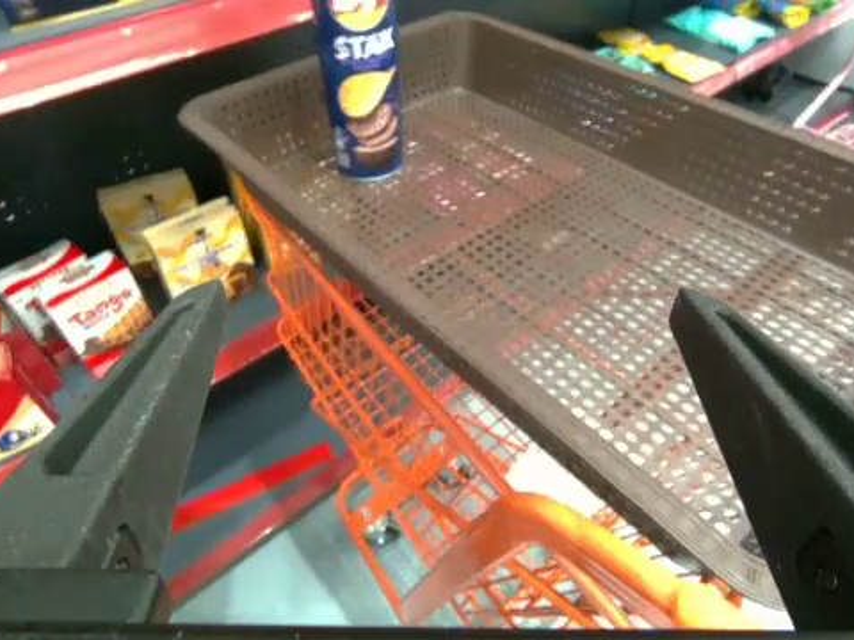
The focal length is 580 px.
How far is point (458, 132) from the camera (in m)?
0.585
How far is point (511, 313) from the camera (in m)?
0.429
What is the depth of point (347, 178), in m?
0.541
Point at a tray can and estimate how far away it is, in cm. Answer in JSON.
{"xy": [362, 89], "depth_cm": 47.8}
